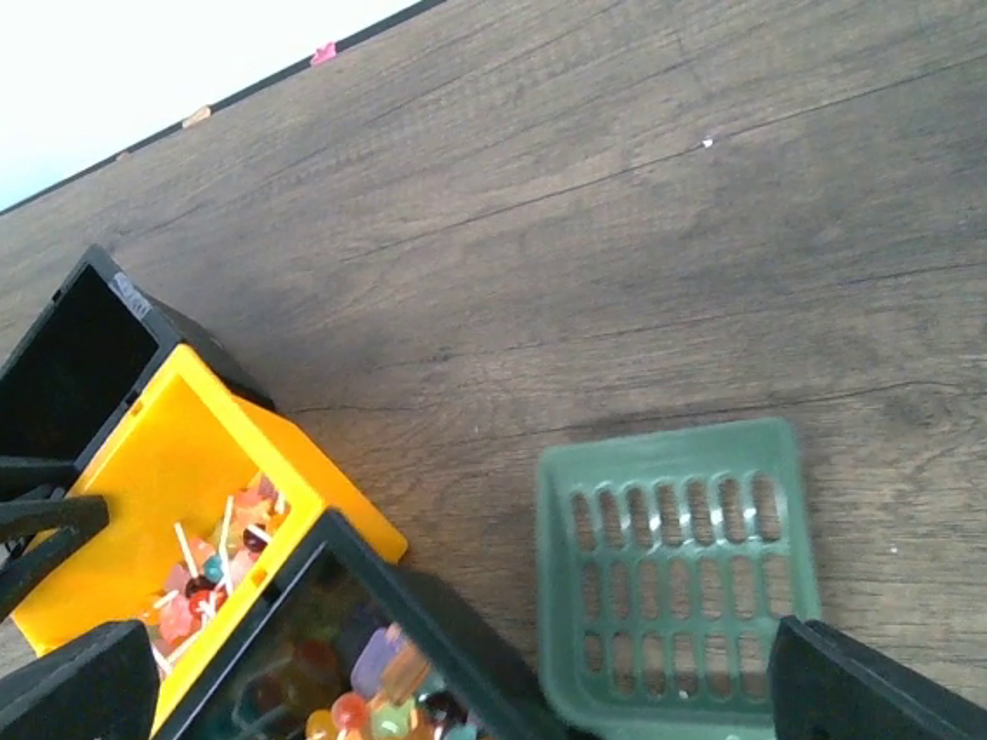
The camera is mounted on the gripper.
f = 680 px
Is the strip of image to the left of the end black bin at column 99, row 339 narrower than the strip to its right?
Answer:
yes
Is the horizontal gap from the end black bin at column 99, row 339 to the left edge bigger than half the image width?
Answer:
no
